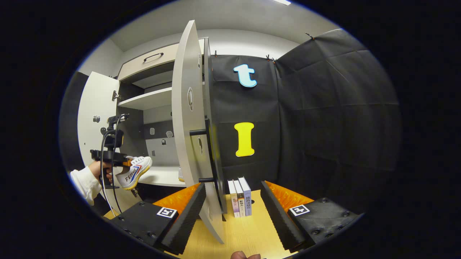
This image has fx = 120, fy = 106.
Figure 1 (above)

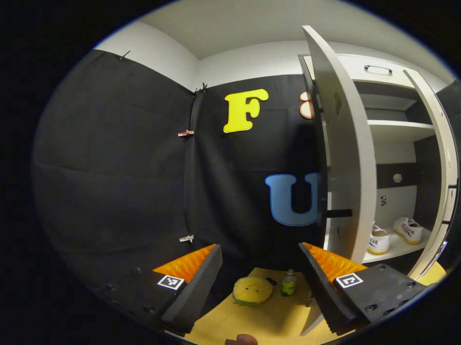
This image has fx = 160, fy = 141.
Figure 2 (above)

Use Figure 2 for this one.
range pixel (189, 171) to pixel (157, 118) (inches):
16.1
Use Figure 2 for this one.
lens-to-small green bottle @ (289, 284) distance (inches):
18.3
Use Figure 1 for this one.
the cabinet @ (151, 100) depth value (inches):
18.6
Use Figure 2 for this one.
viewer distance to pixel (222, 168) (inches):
35.1
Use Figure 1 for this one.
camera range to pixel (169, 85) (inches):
24.8
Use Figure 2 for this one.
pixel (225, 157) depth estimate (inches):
35.7
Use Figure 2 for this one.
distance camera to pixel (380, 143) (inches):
15.6
